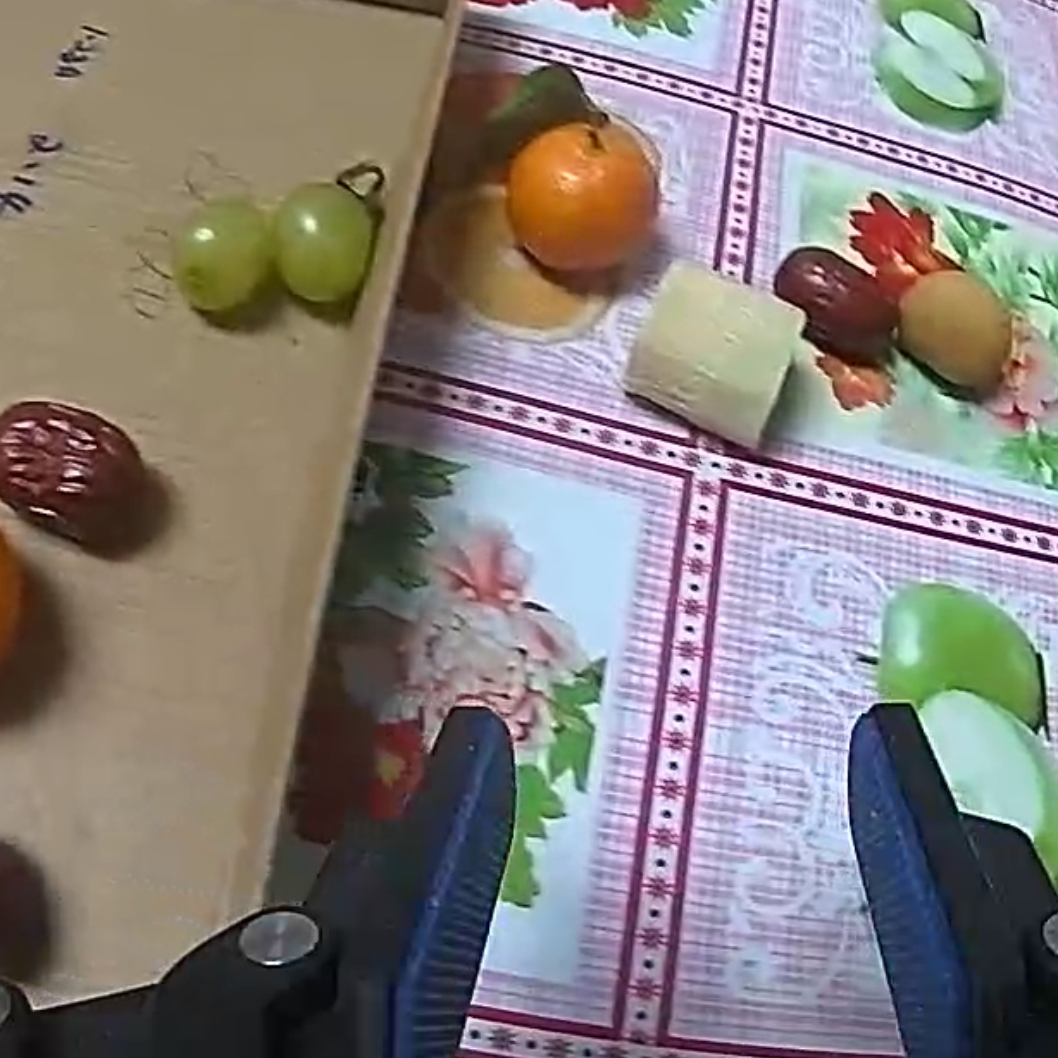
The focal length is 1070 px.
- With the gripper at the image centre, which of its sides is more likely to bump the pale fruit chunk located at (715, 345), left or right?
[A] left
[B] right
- [B]
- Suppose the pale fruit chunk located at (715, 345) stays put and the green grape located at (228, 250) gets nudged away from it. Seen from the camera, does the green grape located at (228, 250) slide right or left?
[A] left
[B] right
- [A]
